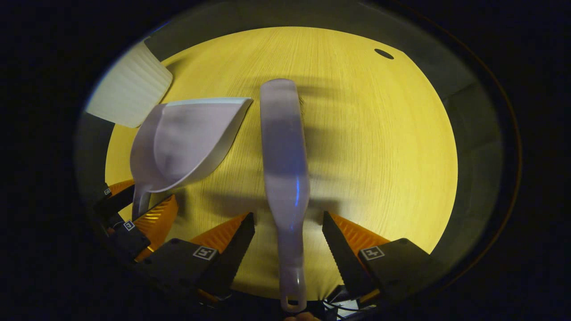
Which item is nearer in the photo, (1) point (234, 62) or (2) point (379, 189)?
(2) point (379, 189)

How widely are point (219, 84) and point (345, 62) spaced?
21.0 centimetres

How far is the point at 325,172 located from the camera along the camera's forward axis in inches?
5.66

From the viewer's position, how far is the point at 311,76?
162 millimetres

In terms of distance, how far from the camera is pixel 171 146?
170mm

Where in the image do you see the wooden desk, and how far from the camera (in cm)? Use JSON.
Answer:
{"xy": [366, 133], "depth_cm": 14.4}

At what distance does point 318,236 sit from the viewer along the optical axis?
13.5 cm

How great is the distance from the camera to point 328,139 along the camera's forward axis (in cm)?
14.8

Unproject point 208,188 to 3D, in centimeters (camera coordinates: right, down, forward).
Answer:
(-9.9, 3.5, 15.8)

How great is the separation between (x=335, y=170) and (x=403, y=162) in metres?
0.098

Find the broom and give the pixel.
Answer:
(285, 178)

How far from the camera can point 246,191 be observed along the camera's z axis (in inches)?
5.98

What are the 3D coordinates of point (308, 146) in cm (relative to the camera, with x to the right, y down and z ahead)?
(2.3, -2.2, 14.9)

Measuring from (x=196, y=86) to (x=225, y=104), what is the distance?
115 millimetres

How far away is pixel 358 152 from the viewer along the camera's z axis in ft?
0.468

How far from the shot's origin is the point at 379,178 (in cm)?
13.6

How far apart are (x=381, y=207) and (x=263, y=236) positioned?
14.1 cm
